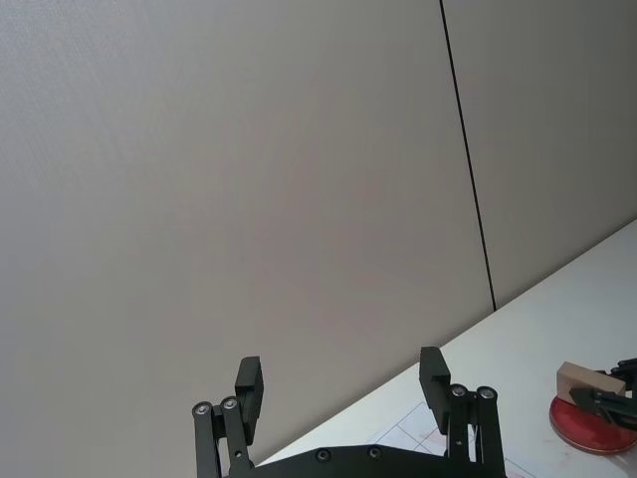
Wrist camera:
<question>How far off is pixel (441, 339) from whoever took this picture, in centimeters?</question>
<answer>Around 48.7 centimeters.</answer>
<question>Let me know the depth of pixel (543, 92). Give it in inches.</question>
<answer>Around 20.2 inches.</answer>
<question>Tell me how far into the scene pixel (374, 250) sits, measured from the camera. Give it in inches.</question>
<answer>Around 16.7 inches.</answer>
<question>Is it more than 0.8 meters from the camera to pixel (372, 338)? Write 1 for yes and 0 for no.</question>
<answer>0</answer>
